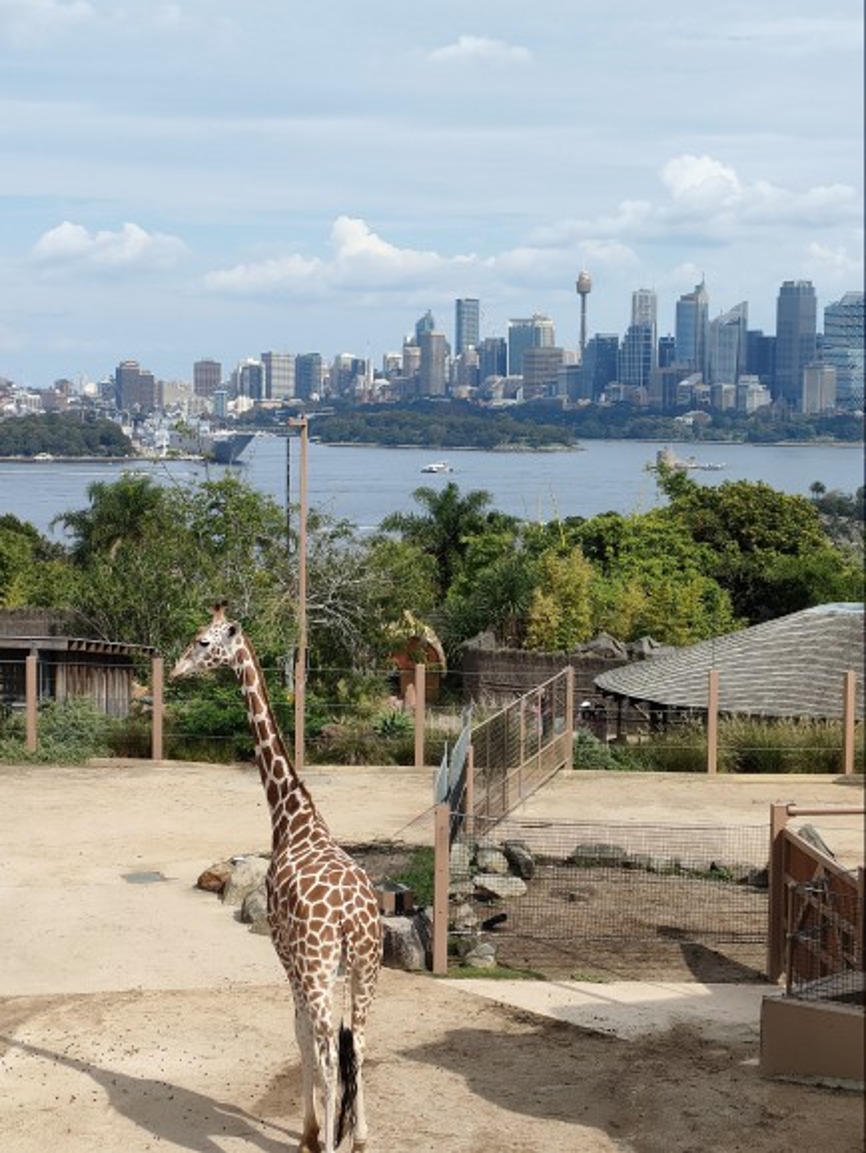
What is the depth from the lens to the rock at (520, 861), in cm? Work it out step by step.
Opposite edges: (512, 841), (529, 881)
Real size across the view: about 40.5 cm
Size in pixels = sqrt((529 - 512)^2 + (881 - 841)^2) = 43 px
Focal length: about 1860 px
Depth = focal length * real size / size in pixels = 1860 * 40.5 / 43 = 1751.9 cm
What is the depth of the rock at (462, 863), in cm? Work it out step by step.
Opposite edges: (462, 843), (459, 878)
Real size across the view: about 32.2 cm
Size in pixels = sqrt((462 - 459)^2 + (878 - 843)^2) = 35 px
Depth = focal length * real size / size in pixels = 1860 * 32.2 / 35 = 1711.2 cm
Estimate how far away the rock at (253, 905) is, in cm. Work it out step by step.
Opposite edges: (258, 885), (258, 925)
Real size across the view: about 34.2 cm
Size in pixels = 925 - 885 = 40 px
Depth = focal length * real size / size in pixels = 1860 * 34.2 / 40 = 1590.3 cm
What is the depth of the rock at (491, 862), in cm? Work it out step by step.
Opposite edges: (474, 862), (508, 862)
Real size across the view: about 31.2 cm
Size in pixels = 508 - 474 = 34 px
Depth = focal length * real size / size in pixels = 1860 * 31.2 / 34 = 1706.8 cm
